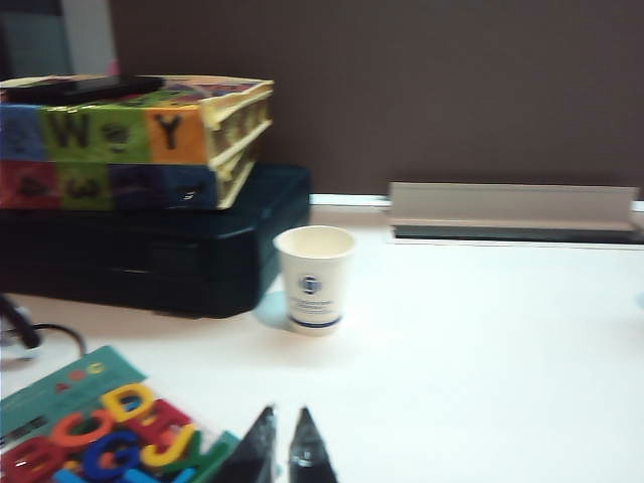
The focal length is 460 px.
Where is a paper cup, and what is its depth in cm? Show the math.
Pixel: (316, 292)
Edge pixels: (310, 226), (333, 330)
Size in the image = √((333 − 310)² + (330 − 226)²) = 107 px
True size ≈ 10.1 cm
Distance = focal length × true size ÷ size in the image = 460 × 10.1 ÷ 107 = 43.4 cm
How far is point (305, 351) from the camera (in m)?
0.402
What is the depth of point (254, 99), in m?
0.552
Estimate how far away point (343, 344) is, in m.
0.412
